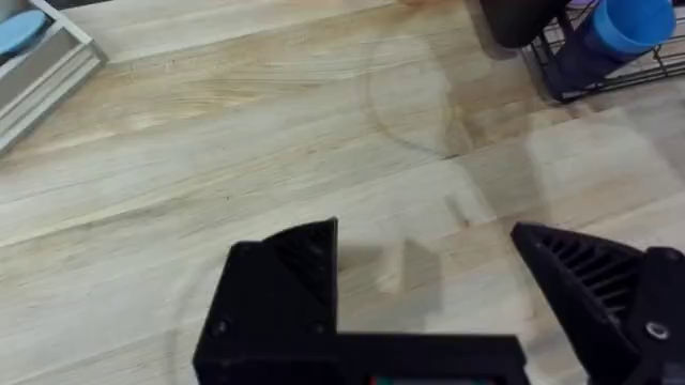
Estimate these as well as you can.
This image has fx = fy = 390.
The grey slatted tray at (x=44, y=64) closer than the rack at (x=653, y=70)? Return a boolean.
True
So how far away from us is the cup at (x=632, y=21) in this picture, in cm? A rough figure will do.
43 cm
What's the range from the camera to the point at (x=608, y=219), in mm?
493 mm
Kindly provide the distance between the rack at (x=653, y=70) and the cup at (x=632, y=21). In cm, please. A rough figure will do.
18 cm
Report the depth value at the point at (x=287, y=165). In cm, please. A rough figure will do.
47 cm
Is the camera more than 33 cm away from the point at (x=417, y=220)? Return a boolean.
True
